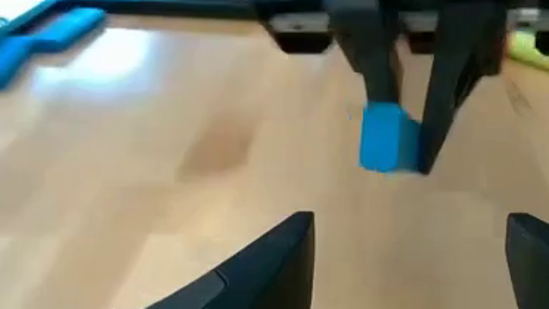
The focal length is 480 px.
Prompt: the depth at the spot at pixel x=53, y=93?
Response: 469 mm

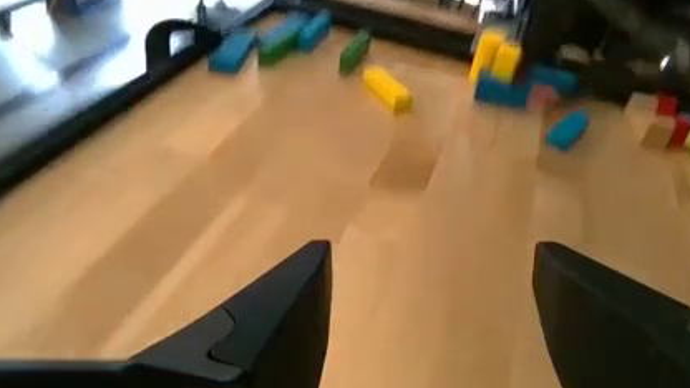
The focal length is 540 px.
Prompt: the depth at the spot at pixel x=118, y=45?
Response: 2397 mm

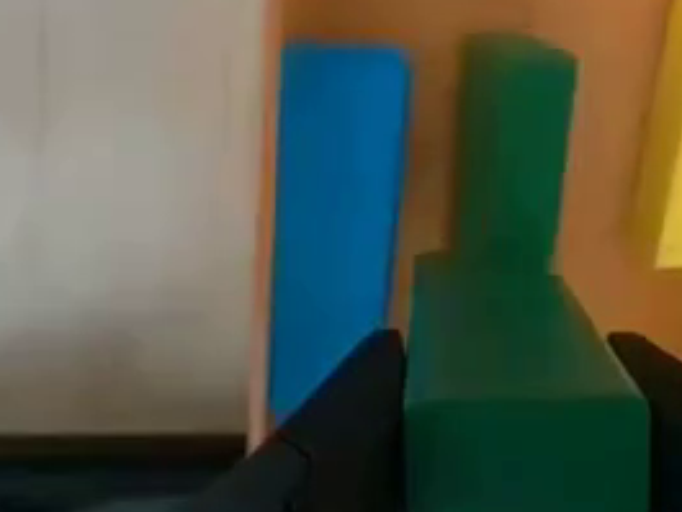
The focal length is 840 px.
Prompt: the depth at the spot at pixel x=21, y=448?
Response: 162 mm

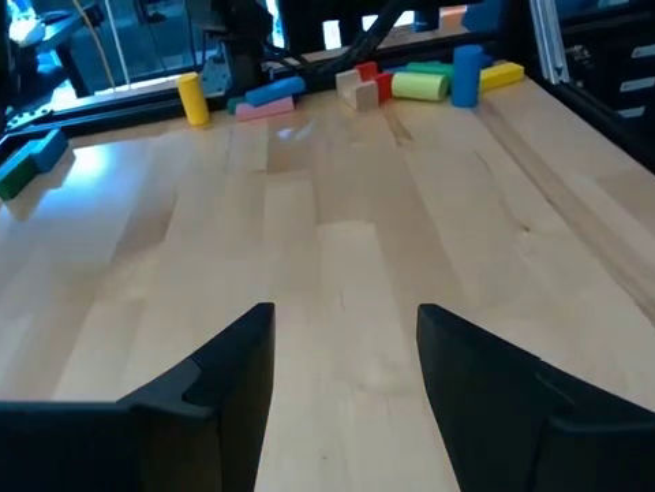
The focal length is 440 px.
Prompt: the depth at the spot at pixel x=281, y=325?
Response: 297 mm

